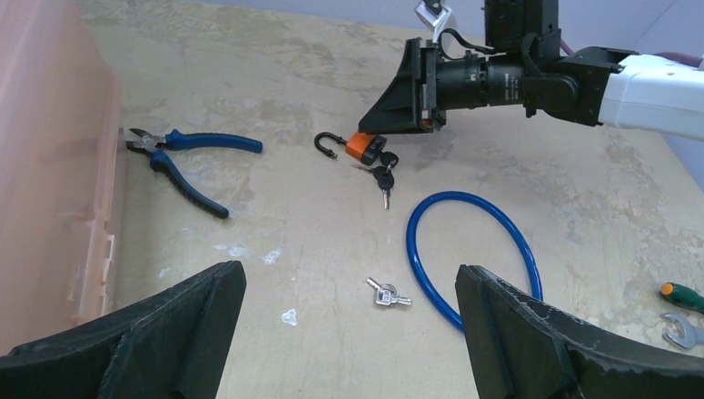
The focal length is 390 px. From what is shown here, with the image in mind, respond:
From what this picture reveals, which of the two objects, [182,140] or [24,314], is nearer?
[24,314]

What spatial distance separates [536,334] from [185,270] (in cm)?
38.8

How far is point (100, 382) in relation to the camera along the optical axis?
0.07 meters

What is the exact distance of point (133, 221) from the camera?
1.376 ft

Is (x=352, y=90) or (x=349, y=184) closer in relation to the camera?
(x=349, y=184)

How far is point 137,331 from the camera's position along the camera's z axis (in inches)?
3.27

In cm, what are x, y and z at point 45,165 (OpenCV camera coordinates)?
(-18.2, -2.0, 23.9)

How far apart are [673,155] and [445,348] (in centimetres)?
65.6

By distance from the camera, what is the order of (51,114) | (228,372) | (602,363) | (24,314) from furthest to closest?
1. (228,372)
2. (51,114)
3. (24,314)
4. (602,363)

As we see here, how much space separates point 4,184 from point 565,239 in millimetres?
594

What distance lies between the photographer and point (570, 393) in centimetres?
6.5

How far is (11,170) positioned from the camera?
0.686 ft

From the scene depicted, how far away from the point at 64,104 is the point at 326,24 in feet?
1.65

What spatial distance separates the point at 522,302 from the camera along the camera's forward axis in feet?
0.32

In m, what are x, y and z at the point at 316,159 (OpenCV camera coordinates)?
(-0.046, -0.052, 0.520)

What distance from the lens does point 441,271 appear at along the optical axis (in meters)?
0.47

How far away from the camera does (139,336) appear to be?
0.08m

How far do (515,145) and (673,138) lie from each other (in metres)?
0.41

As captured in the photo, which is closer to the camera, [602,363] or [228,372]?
[602,363]

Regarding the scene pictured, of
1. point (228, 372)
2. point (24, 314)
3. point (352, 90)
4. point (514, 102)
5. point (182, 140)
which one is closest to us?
point (24, 314)

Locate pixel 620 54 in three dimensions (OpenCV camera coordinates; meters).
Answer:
(0.256, -0.138, 0.361)

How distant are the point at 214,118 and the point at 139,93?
9.8 centimetres

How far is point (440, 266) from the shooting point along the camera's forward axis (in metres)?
0.47
